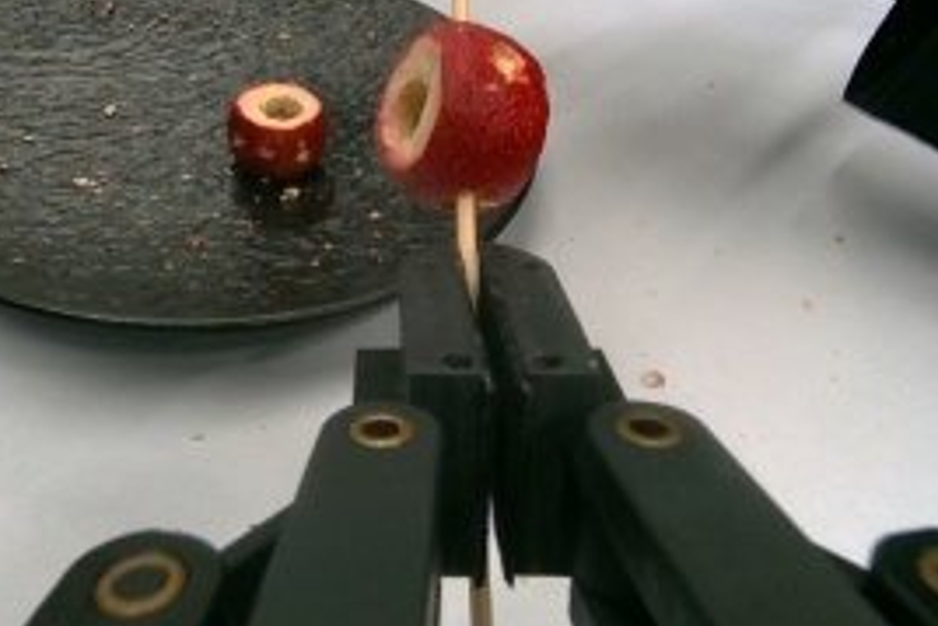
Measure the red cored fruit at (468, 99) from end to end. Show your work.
Physical span ≈ 2.9 cm
Edge pixels: (440, 204), (488, 28)
Span in the image = sqrt((488 - 440)^2 + (204 - 28)^2) = 182 px
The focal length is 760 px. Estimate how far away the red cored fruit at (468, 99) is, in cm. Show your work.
Depth = focal length * physical span / span in the image = 760 * 2.9 / 182 = 12.1 cm
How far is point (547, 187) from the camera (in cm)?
26.6
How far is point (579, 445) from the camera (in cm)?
7.3
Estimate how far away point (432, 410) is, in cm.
7.9
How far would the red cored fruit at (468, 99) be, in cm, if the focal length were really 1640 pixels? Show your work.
Depth = focal length * physical span / span in the image = 1640 * 2.9 / 182 = 26.1 cm
